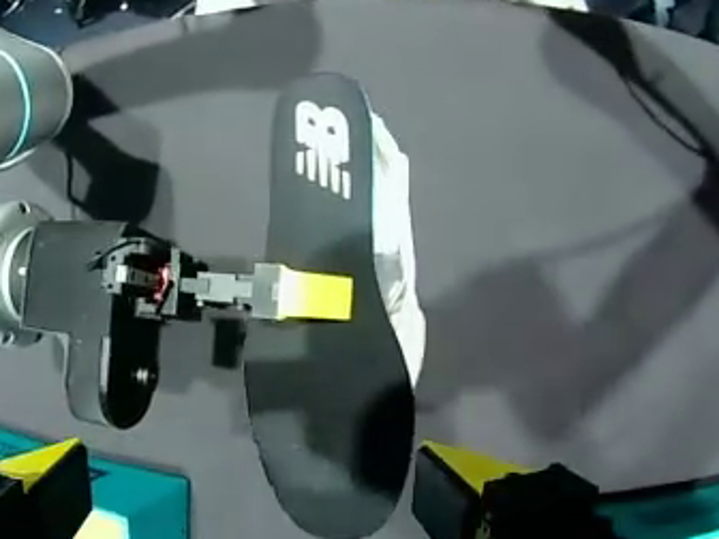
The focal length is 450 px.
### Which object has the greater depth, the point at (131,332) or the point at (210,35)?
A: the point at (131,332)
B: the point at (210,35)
B

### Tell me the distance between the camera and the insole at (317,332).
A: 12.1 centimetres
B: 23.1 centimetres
B

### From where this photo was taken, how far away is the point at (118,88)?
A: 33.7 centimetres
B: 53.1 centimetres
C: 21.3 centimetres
B

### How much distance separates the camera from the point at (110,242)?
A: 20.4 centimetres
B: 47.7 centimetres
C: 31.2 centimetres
A

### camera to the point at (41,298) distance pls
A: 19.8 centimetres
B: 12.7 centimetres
A

